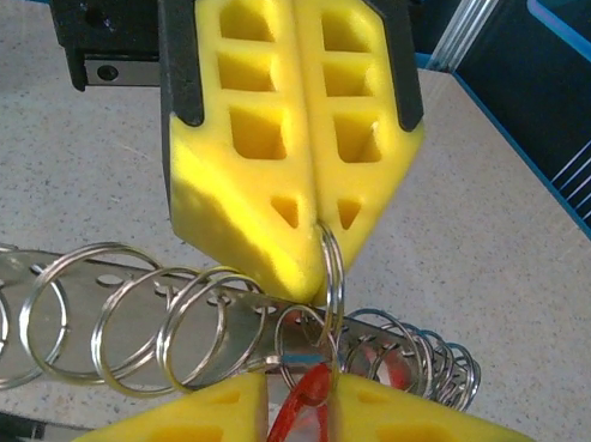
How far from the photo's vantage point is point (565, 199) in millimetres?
669

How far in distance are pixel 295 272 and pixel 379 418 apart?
0.092 ft

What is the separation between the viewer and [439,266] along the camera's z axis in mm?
466

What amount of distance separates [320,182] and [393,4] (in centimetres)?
4.5

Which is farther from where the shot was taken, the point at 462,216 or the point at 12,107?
the point at 462,216

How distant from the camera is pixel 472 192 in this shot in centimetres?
58.2

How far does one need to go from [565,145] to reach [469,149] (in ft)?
0.48

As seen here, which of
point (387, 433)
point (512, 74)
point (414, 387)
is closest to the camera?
point (387, 433)

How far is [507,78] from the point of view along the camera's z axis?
0.77 m

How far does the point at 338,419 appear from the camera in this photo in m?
0.07

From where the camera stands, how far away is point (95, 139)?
435 millimetres

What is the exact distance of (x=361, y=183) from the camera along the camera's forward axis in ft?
0.29

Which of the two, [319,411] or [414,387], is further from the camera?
[414,387]

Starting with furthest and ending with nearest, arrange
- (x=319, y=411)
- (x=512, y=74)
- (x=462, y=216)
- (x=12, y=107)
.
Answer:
(x=512, y=74), (x=462, y=216), (x=12, y=107), (x=319, y=411)

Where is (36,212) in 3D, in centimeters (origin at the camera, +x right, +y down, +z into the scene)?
(-20.1, -0.6, 35.9)

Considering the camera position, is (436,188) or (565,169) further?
(565,169)

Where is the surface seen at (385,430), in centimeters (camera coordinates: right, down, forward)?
(1.3, 3.1, 7.0)

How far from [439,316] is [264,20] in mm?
375

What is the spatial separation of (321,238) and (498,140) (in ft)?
2.29

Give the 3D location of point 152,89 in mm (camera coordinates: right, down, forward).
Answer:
(-158, -146, 517)

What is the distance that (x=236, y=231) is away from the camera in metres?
0.09

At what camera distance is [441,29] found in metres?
0.85

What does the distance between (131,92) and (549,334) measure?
49.0 cm
